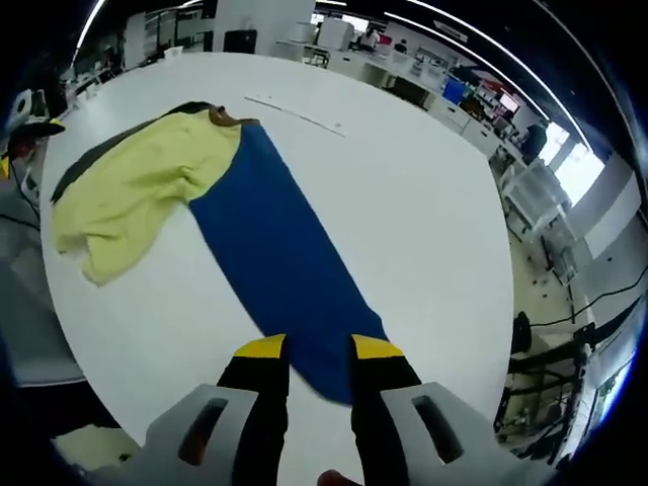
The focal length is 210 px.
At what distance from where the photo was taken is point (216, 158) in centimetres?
27.7

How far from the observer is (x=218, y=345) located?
16.0cm

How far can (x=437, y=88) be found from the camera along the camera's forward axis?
149.5 centimetres

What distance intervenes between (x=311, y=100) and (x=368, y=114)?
0.518 ft

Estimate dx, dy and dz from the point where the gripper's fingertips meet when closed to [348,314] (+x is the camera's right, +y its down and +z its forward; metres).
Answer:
(0.018, 0.014, 0.074)

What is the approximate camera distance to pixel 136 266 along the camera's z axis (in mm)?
172

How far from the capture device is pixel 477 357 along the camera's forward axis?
19.6cm

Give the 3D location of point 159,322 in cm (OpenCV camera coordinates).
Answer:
(-15.4, 7.6, 15.4)

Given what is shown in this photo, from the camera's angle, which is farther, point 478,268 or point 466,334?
point 478,268

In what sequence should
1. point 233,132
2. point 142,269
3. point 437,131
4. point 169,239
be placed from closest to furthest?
1. point 142,269
2. point 169,239
3. point 233,132
4. point 437,131

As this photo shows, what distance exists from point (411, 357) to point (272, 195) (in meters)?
0.251

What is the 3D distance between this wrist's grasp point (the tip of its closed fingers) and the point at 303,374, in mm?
75

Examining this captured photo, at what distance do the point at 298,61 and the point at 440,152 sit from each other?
10.581 ft

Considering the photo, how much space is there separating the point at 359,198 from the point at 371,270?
0.112 meters

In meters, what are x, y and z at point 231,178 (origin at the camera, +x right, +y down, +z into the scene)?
(-0.118, -0.087, 0.262)

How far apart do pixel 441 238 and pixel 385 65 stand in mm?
2225

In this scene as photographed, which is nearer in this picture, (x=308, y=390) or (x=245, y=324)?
(x=308, y=390)

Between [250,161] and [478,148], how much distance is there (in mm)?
2243

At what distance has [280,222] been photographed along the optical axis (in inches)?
9.60

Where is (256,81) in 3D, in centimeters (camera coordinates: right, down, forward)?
(-19.8, -51.3, 51.5)

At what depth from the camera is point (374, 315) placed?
0.205m

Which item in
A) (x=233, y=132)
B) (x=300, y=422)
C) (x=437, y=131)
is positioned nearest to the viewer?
(x=300, y=422)

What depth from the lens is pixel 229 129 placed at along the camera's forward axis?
31.8cm

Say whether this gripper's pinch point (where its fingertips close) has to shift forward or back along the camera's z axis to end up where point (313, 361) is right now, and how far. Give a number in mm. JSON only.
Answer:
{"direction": "forward", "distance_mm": 43}

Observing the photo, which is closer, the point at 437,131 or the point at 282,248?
the point at 282,248

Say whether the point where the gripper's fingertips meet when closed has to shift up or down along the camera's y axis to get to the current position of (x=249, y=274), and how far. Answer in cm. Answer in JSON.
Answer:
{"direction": "up", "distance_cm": 2.4}

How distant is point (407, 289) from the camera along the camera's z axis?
0.234 metres
